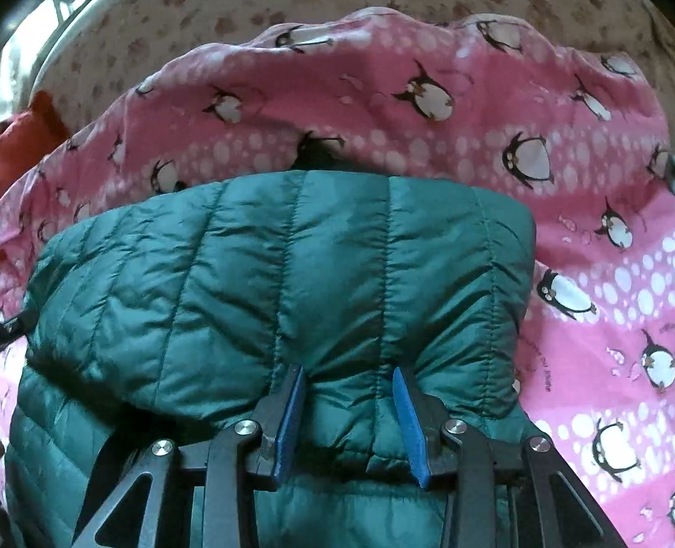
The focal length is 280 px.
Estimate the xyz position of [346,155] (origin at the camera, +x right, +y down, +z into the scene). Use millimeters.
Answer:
(7, -100, 226)

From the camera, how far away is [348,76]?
0.20 metres

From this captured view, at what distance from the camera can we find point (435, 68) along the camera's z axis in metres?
0.19

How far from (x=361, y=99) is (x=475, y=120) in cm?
9.8

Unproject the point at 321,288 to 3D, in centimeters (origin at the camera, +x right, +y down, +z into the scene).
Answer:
(-0.7, 0.6, 11.9)

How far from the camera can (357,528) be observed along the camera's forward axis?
7.7 centimetres

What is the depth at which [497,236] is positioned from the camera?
132mm

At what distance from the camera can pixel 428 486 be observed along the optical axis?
58 millimetres

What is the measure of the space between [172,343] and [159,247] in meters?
0.05

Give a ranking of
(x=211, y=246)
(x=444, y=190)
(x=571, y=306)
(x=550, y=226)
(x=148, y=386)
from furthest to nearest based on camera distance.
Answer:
(x=550, y=226), (x=571, y=306), (x=444, y=190), (x=211, y=246), (x=148, y=386)

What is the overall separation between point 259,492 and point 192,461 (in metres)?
0.05

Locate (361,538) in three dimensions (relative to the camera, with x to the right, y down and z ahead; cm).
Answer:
(0.9, 10.0, 7.4)

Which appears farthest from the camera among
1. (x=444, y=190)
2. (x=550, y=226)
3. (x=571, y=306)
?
(x=550, y=226)

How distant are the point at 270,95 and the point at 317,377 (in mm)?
237

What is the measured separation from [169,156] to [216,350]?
10.40 inches

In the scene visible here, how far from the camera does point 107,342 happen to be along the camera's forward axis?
0.10 m

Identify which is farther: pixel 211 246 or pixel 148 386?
pixel 211 246

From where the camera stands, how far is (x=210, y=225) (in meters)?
0.13

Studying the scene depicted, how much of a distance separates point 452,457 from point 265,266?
0.342ft

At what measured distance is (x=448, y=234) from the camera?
0.13 m

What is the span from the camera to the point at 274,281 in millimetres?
122

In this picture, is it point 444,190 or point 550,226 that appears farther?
point 550,226

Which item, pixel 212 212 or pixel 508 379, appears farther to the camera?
pixel 212 212
